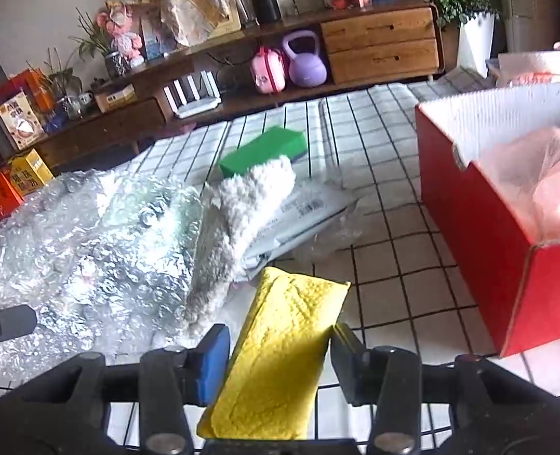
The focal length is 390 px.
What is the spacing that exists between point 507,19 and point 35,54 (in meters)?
2.560

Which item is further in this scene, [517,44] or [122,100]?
[122,100]

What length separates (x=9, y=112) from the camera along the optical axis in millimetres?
1766

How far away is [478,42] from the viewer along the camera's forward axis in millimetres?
1396

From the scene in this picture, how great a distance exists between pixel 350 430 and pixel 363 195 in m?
0.251

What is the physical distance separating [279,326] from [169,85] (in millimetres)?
1861

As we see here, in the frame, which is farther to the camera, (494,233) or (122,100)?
(122,100)

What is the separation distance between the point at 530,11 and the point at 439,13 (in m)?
0.425

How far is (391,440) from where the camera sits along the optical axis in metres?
0.059

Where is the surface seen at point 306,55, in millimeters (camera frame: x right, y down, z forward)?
(114, -742, 1554)

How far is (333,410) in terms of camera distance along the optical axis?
23.3 centimetres

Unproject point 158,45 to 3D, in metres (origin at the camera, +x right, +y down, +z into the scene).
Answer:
(-0.625, -0.937, 1.767)

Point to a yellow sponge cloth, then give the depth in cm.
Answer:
(285, 345), 14.0 cm

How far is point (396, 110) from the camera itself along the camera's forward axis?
0.540m

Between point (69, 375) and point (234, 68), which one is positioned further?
point (234, 68)

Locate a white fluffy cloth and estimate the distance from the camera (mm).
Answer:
(238, 221), 315 mm

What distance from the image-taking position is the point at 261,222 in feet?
1.050

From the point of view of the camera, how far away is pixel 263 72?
1.594m

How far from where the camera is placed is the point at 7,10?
5.354 ft

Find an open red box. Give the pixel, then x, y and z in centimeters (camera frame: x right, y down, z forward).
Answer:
(550, 267), at (14.0, 2.0, 16.4)

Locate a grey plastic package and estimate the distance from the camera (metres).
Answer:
(311, 215), 0.321 metres
